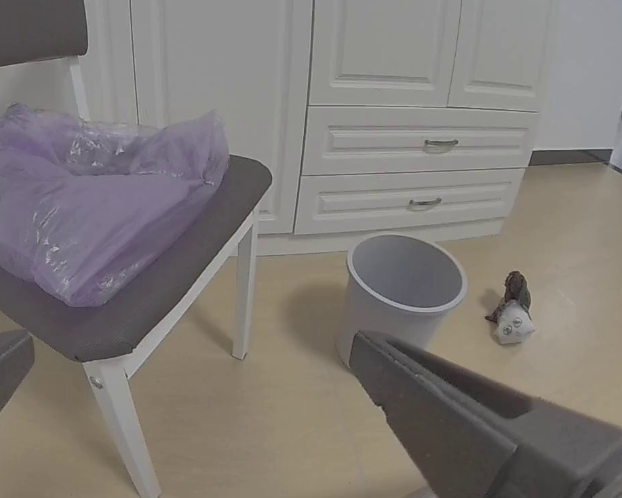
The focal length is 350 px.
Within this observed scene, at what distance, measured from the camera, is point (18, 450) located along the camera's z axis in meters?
0.454

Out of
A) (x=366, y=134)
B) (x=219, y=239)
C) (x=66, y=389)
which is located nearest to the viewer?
(x=219, y=239)

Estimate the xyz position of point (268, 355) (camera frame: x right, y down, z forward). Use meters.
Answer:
(-0.084, 0.232, 0.770)

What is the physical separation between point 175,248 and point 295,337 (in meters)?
0.552

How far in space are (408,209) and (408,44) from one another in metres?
0.474

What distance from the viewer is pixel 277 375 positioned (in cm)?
73.7

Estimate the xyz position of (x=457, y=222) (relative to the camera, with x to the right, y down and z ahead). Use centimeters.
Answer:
(48.6, -7.0, 118.7)

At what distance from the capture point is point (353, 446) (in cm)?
64.3

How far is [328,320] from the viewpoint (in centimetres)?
88.4

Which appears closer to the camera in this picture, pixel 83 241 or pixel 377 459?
pixel 83 241

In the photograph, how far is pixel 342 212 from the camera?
1.012 metres

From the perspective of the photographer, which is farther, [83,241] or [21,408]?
[21,408]

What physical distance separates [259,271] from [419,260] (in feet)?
1.394

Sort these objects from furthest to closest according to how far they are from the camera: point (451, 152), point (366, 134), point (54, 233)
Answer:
1. point (451, 152)
2. point (366, 134)
3. point (54, 233)

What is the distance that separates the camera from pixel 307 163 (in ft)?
2.906

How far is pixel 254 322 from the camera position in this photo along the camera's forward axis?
83.8cm

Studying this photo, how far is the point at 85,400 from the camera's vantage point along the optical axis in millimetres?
577

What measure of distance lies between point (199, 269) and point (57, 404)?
20.11 inches

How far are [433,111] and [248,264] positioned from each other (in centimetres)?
65.5

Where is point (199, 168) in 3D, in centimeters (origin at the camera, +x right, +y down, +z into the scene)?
(-12.6, -9.0, 38.1)

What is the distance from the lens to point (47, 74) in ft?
1.791

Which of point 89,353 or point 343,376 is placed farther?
point 343,376

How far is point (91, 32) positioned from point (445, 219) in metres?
1.128
